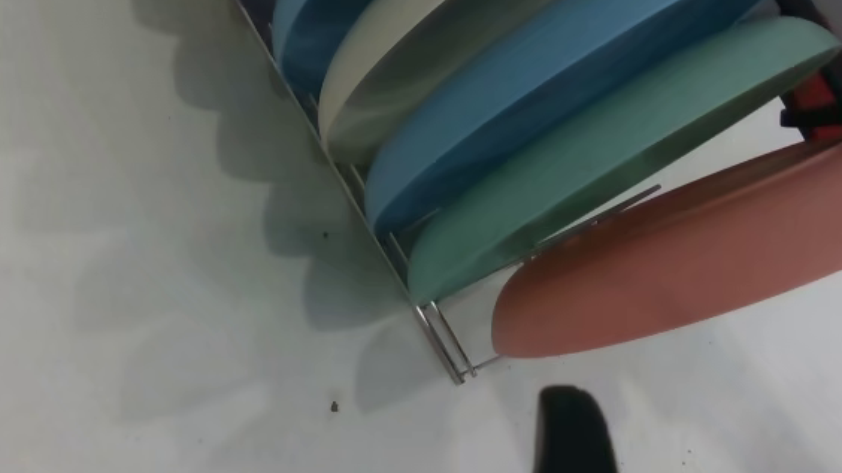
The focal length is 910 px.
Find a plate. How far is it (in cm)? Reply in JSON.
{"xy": [685, 100], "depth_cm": 28.3}
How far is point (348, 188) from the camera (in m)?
0.423
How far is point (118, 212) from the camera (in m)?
0.358
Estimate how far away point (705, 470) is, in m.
0.524
